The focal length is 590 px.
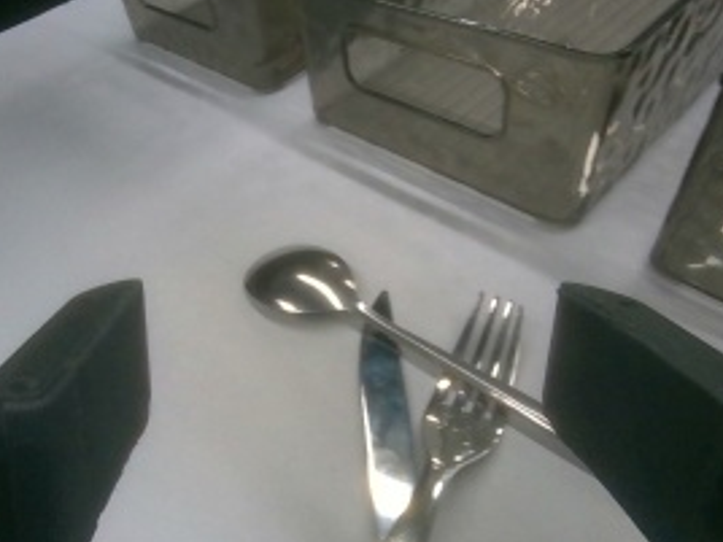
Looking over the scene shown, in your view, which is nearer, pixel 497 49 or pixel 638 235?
pixel 497 49

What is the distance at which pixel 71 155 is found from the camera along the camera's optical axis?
315mm

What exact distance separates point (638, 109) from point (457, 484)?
156 mm

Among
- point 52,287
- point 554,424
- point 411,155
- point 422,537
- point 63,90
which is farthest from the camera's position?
point 63,90

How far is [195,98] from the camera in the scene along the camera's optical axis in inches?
13.65

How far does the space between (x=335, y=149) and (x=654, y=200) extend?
145 millimetres

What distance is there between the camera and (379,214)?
0.266 m

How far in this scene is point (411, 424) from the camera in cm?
19.5

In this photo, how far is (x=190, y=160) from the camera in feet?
0.996

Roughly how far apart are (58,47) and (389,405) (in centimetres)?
37.9

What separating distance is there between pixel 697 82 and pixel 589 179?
9.7cm

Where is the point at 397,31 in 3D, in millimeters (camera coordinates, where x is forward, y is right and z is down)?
(240, 14, -97)

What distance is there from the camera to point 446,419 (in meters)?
0.194

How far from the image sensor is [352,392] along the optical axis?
0.205m

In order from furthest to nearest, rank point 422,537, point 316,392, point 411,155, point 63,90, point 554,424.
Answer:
point 63,90 → point 411,155 → point 316,392 → point 422,537 → point 554,424

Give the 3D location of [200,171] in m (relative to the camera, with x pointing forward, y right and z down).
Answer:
(0.297, -0.083, -0.052)

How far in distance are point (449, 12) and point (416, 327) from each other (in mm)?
239

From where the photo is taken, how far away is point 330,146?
0.995 feet

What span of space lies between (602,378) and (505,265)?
155 mm

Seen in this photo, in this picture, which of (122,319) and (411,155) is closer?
(122,319)

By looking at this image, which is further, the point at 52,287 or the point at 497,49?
the point at 52,287

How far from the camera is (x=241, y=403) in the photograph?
0.668ft

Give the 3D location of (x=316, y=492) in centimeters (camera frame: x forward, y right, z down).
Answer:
(18.2, -1.4, 6.9)
